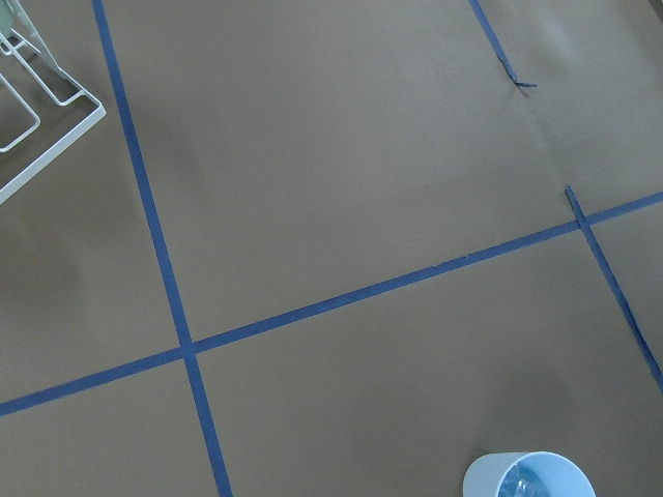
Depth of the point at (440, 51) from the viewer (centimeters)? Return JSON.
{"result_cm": 52.4}
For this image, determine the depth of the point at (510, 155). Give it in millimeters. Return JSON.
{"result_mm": 498}
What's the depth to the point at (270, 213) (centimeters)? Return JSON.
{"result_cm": 44.7}
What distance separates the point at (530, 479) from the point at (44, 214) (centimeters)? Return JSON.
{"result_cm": 46.4}
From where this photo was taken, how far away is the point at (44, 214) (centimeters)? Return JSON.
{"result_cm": 42.0}
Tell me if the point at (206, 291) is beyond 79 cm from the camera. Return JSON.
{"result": false}
